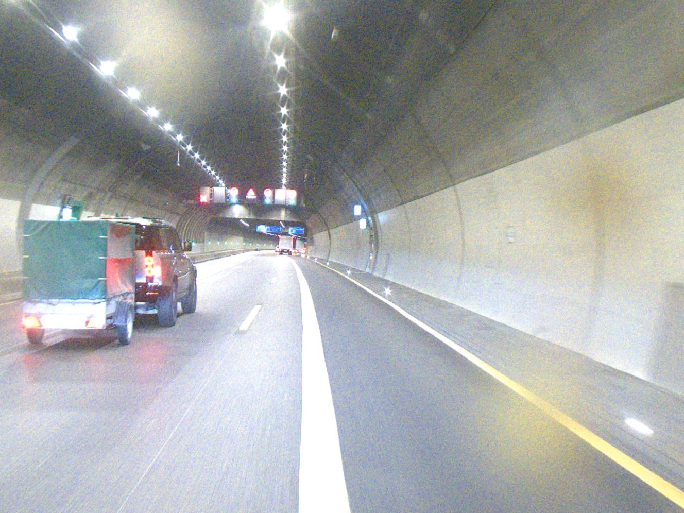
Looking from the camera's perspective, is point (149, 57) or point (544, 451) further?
point (149, 57)

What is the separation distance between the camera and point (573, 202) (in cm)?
1310

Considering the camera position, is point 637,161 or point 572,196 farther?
point 572,196

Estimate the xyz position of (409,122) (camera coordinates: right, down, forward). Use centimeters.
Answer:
(185, -350, 2275)

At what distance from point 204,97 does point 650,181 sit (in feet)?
102

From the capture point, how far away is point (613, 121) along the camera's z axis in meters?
10.7

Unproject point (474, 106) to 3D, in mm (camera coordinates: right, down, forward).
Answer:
(2612, -2816, 16398)

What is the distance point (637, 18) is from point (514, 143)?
6288 millimetres

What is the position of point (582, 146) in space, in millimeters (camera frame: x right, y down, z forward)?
(3478, -1517, 12101)

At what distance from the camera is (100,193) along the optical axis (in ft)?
165

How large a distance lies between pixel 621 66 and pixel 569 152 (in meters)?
2.91

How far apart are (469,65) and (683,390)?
26.0 ft

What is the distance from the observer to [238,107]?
41.3 meters

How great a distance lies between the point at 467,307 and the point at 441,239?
532 centimetres

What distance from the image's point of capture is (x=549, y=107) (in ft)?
41.7

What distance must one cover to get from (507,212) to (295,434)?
36.9 ft

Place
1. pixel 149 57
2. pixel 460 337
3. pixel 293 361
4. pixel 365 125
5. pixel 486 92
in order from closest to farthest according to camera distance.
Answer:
pixel 293 361
pixel 460 337
pixel 486 92
pixel 365 125
pixel 149 57

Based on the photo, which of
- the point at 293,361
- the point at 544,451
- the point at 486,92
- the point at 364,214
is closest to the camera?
the point at 544,451

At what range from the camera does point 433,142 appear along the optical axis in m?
21.8

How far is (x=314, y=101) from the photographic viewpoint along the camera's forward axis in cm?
3207

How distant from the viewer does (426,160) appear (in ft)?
78.7

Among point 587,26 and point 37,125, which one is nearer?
point 587,26

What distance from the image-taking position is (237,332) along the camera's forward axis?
14455mm
